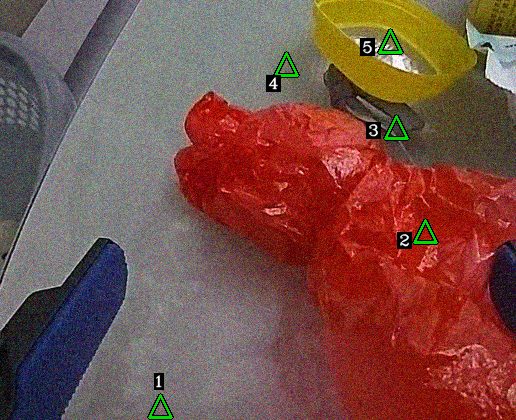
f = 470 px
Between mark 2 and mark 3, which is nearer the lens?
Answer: Mark 2.
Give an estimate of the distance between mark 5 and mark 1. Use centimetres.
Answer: 19.3 centimetres.
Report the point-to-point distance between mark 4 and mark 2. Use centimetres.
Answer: 13.6 centimetres.
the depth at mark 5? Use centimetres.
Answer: 21.6 centimetres.
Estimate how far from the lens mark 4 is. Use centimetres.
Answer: 22.1 centimetres.
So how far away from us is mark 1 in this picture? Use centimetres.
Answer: 15.1 centimetres.
